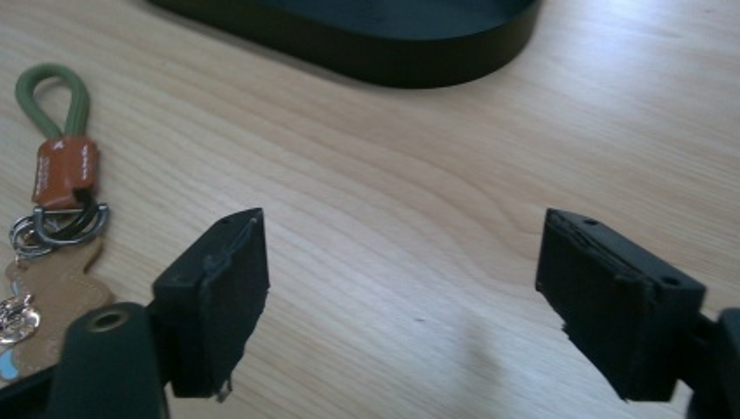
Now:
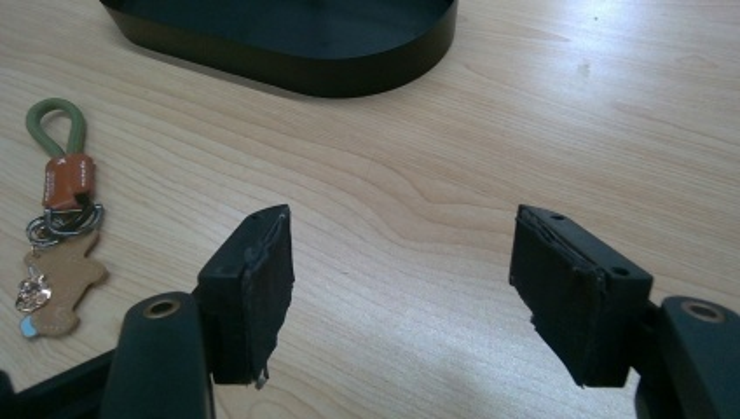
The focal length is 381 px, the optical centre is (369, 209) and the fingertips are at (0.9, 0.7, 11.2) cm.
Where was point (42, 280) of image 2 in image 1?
[29, 301]
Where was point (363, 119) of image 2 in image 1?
[432, 117]
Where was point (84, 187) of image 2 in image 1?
[86, 181]
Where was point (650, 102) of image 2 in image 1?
out of view
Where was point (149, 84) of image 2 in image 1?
[167, 54]
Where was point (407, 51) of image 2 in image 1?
[489, 38]
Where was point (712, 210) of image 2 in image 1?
out of view
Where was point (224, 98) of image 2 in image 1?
[259, 78]
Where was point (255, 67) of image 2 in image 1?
[300, 42]
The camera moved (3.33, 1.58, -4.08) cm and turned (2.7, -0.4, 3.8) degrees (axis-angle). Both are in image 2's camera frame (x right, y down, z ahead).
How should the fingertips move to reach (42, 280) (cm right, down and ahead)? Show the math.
In image 1: (29, 301)
Lens distortion: small
With the camera's turn undone = (29, 301) rotated by (-2.7, 0.4, -3.8) degrees = (37, 342)
Disparity in y = 342 − 280 = 62 px
Pixels from centre = 342 − 209 = 133 px
Depth = (focal length × move down − pixels from centre × move ahead) ÷ disparity = (381 × 1.58 − 133 × (-4.08)) ÷ 62 = (601.98 − (-542.64)) ÷ 62 = 1144.62 ÷ 62 = 18.5 cm
Right of the camera ≈ -16.1 cm
Down from the camera ≈ 3.5 cm
Offset = (right, down, depth) − fingertips = (-16.1, 3.5, 18.5) − (0.9, 0.7, 11.2) = (-17.0, 2.8, 7.3) cm
Would closing now pinch that exact spot? no
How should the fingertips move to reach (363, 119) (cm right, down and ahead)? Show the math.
In image 1: (432, 117)
Lens distortion: small
With the camera's turn undone = (432, 117) rotated by (-2.7, 0.4, -3.8) degrees = (428, 132)
Disparity in x = 428 − 363 = 65 px
Pixels from centre = 428 − 369 = 59 px
Depth = (focal length × move right − pixels from centre × move ahead) ÷ disparity = (381 × 3.33 − 59 × (-4.08)) ÷ 65 = (1268.73 − (-240.72)) ÷ 65 = 1509.45 ÷ 65 = 23.2 cm
Right of the camera = (x − centre x) × depth ÷ focal length = (363 − 369) × 23.2 ÷ 381 = -0.4 cm
Down from the camera = (y − centre y) × depth ÷ focal length = (119 − 209) × 23.2 ÷ 381 = -5.5 cm
Offset = (right, down, depth) − fingertips = (-0.4, -5.5, 23.2) − (0.9, 0.7, 11.2) = (-1.3, -6.2, 12.0) cm
Would closing now pinch that exact spot? no
